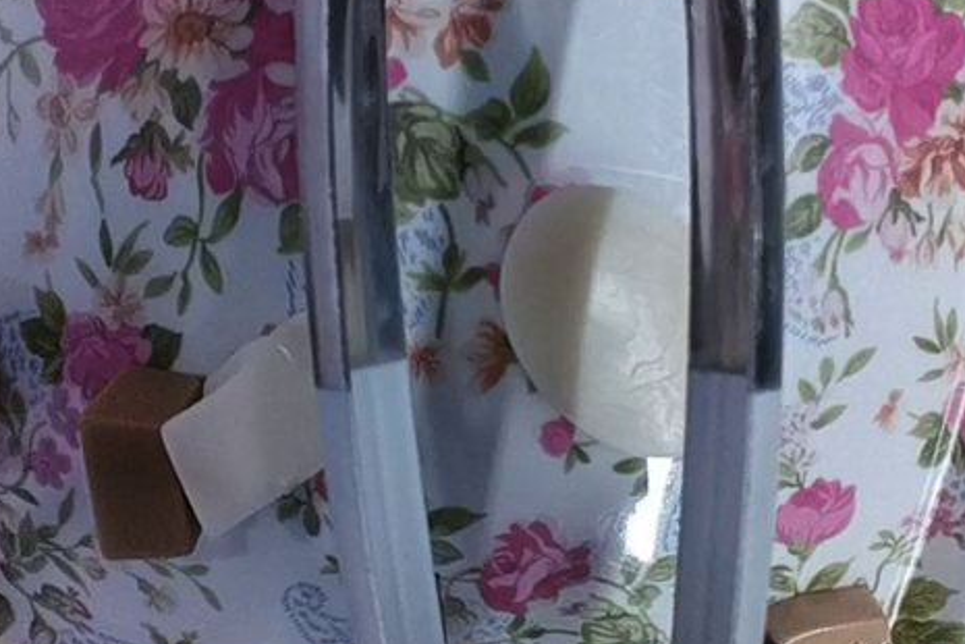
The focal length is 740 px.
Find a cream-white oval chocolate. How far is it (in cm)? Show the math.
Location: (594, 279)
Edge pixels: (590, 435), (598, 188)
Size in pixels = √((598 − 590)² + (435 − 188)²) = 247 px
Physical size ≈ 3.2 cm
Depth = focal length × physical size / size in pixels = 740 × 3.2 / 247 = 9.6 cm
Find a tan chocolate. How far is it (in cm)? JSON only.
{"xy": [833, 634], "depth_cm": 11.2}
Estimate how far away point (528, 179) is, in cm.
10.2
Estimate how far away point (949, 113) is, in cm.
10.8
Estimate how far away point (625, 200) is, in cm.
9.1
